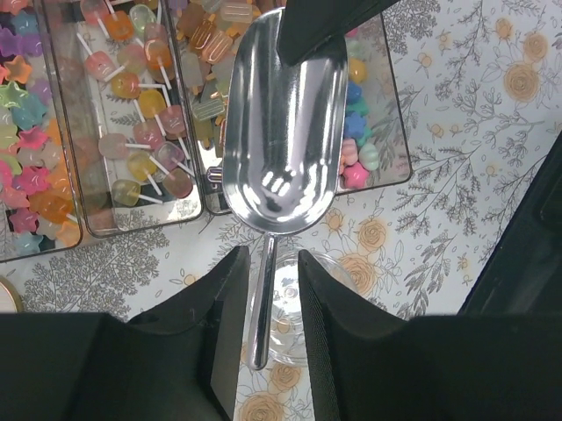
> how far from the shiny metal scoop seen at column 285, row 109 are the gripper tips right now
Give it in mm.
74 millimetres
